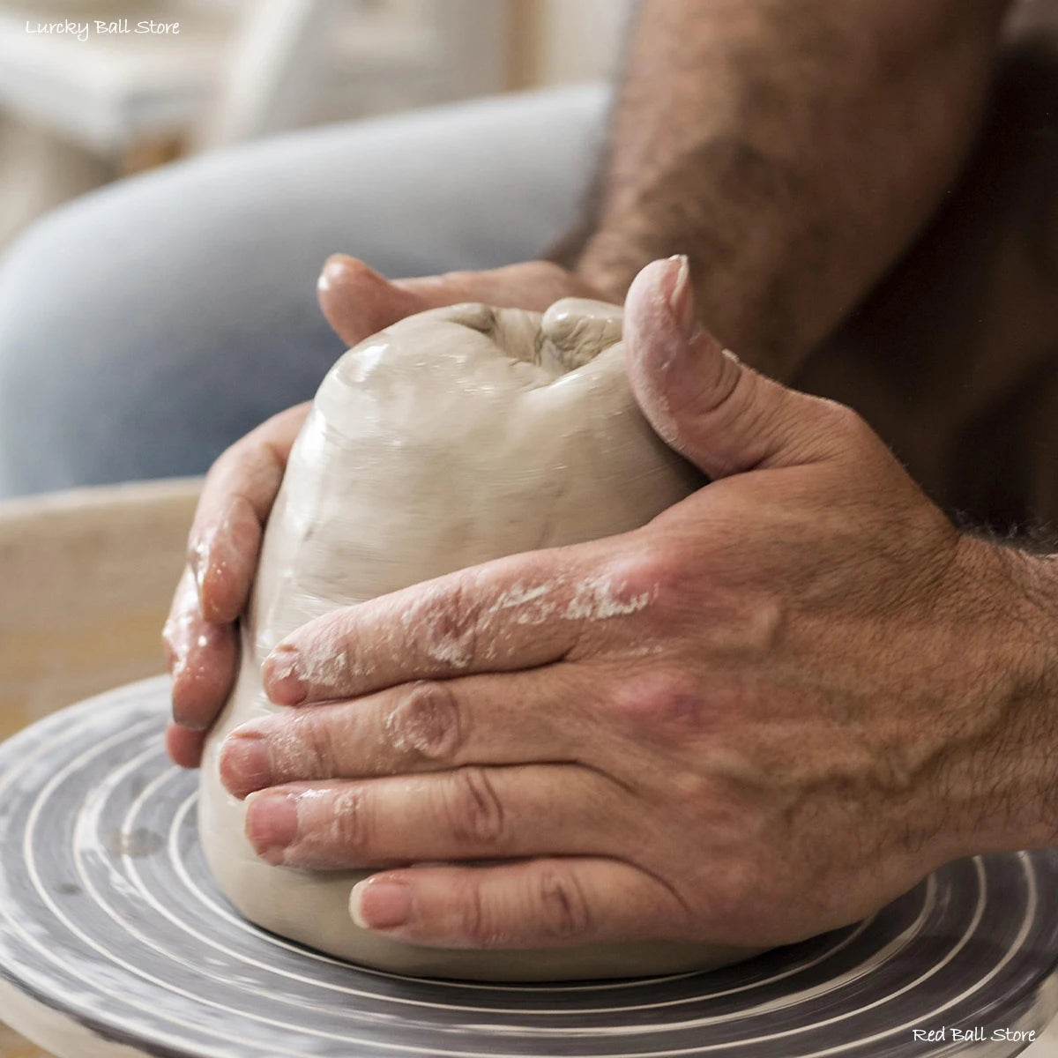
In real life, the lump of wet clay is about 16.5 cm long.
